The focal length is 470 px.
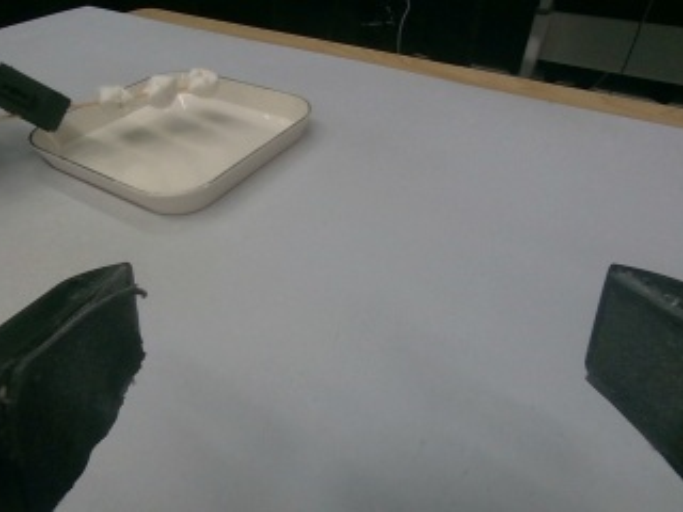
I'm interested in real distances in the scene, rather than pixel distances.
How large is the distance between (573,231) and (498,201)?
43 mm

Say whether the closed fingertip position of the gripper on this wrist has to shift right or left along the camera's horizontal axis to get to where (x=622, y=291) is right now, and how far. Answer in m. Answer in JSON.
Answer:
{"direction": "right", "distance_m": 0.046}

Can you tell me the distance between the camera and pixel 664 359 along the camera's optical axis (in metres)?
0.076

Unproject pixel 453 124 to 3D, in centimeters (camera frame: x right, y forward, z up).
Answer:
(8.4, 35.4, 9.9)

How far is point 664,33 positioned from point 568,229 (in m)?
1.504

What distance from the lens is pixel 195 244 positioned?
0.793 ft

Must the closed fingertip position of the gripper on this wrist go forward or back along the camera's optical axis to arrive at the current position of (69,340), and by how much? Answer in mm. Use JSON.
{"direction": "back", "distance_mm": 50}

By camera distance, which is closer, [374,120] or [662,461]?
[662,461]

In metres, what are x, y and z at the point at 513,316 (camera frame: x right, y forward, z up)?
(0.077, 0.212, -0.027)

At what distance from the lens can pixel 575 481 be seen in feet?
0.518

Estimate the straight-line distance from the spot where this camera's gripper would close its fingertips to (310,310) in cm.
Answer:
10.1

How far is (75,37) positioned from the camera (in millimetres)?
507

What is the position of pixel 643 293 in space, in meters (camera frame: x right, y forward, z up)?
(0.050, 0.079, -0.006)

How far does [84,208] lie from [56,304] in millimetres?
226

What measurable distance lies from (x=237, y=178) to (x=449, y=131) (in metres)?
0.164

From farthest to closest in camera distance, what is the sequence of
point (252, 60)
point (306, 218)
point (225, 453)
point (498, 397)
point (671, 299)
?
point (252, 60) > point (306, 218) > point (498, 397) > point (225, 453) > point (671, 299)

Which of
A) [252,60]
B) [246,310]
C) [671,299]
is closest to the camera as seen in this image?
[671,299]

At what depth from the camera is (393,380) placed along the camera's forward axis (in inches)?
7.26

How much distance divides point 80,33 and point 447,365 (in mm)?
568

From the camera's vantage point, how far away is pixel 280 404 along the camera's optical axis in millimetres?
175

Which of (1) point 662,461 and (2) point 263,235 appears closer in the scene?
(1) point 662,461

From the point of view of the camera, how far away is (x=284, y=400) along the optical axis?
176mm

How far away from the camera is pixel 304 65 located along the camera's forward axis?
446 mm

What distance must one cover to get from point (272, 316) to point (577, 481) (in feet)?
0.423

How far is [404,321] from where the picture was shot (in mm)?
208

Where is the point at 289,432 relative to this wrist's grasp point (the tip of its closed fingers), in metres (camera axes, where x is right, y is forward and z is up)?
(-0.021, 0.054, -0.057)

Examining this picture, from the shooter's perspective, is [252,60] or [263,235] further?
[252,60]
